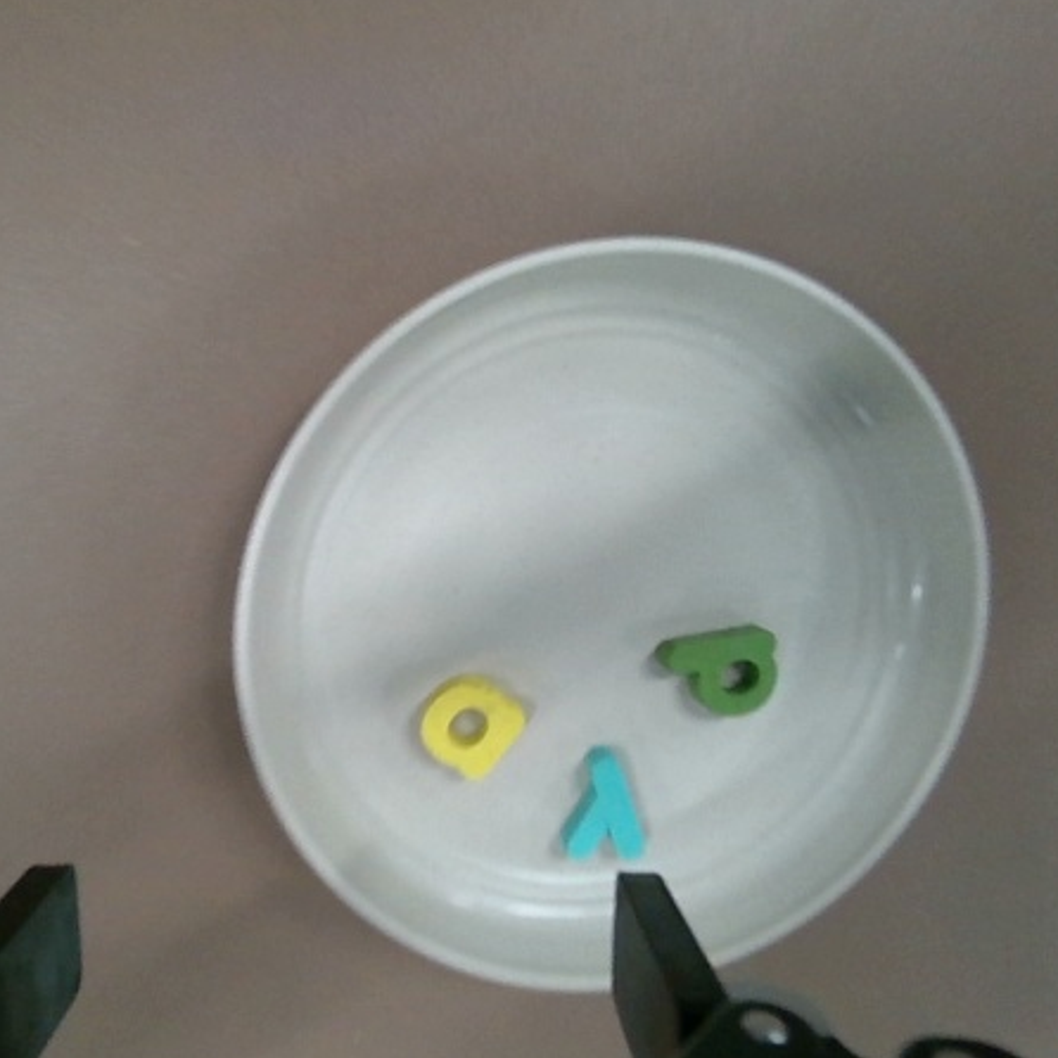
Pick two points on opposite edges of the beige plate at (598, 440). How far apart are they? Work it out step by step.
Physical span ≈ 19.7 cm
Edges: (238, 695), (986, 530)
Span in the image = √((986 - 238)² + (695 - 530)²) = 766 px
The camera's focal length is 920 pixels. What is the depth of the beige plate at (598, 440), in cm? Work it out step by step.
Distance from the camera = focal length × physical span / span in the image = 920 × 19.7 / 766 = 23.7 cm
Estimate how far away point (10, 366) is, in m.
0.232
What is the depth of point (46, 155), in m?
0.222
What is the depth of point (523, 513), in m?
0.247
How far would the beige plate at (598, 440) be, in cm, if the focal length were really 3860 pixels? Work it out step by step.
Distance from the camera = focal length × physical span / span in the image = 3860 × 19.7 / 766 = 99.3 cm
